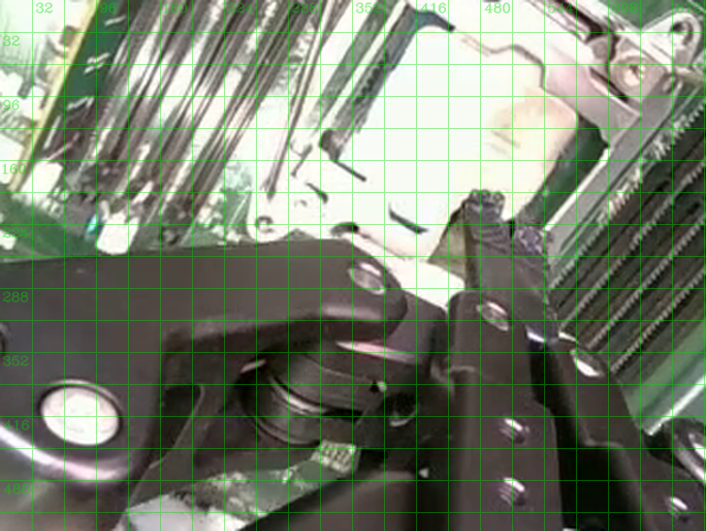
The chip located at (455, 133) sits 20 cm from the camera.
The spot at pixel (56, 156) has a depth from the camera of 20 cm.
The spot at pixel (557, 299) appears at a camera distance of 22 cm.
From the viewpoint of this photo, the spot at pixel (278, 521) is 8 cm away.
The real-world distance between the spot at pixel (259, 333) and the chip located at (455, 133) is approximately 11 cm.
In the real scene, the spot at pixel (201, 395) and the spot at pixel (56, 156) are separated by 12 cm, point to point.
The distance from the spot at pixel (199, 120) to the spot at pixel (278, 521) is 15 cm.
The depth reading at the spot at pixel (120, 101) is 20 cm.
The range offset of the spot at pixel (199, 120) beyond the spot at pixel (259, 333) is 11 cm.
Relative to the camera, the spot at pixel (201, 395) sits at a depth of 10 cm.
